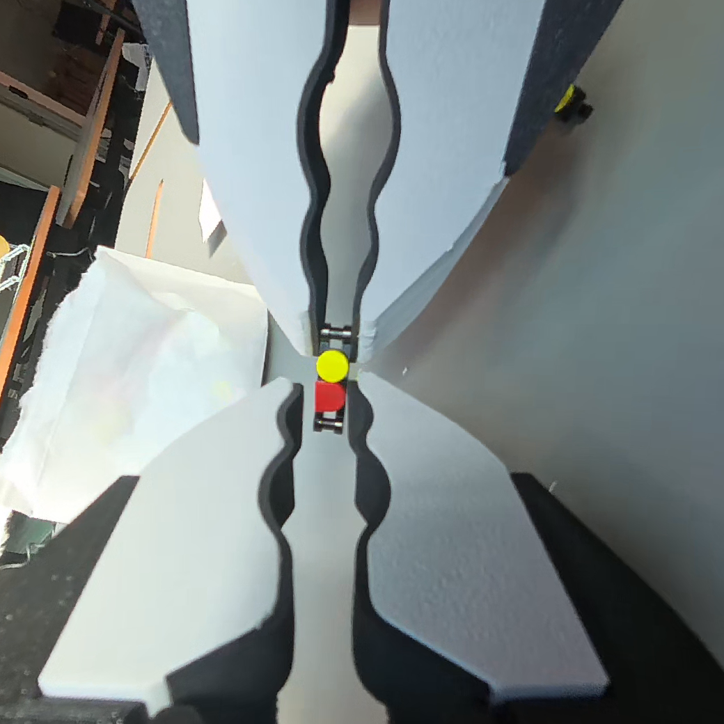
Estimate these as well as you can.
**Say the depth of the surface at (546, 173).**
Roughly 16.2 centimeters

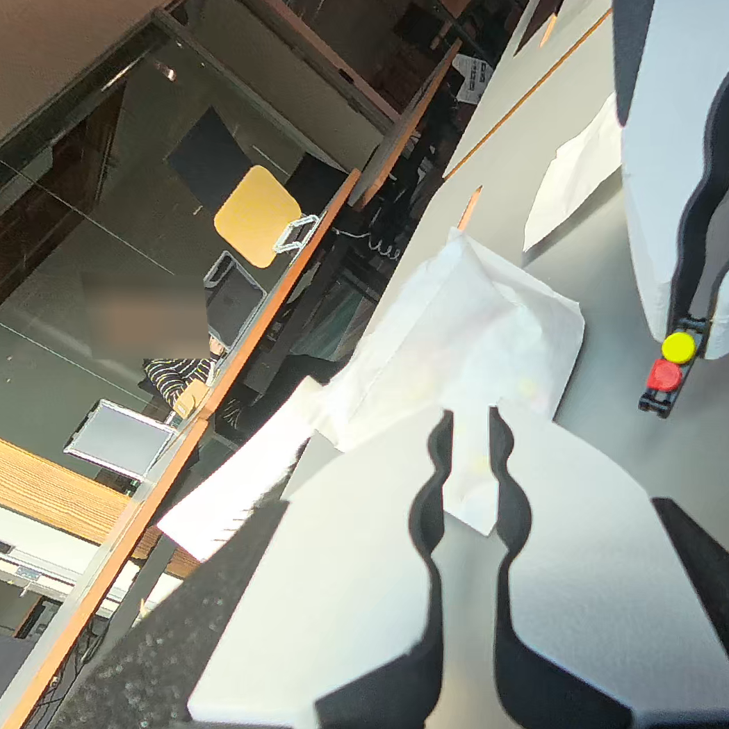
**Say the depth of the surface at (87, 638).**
Roughly 152.4 centimeters

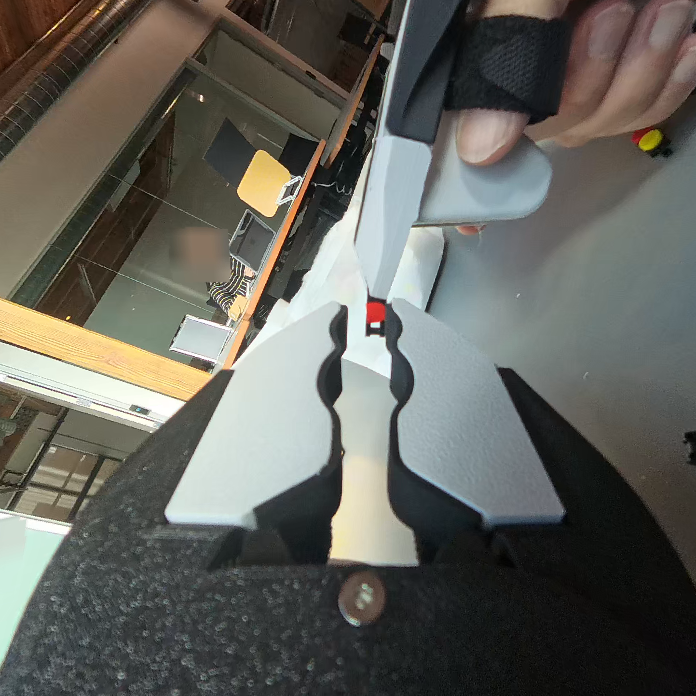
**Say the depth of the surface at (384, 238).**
Roughly 12.6 centimeters

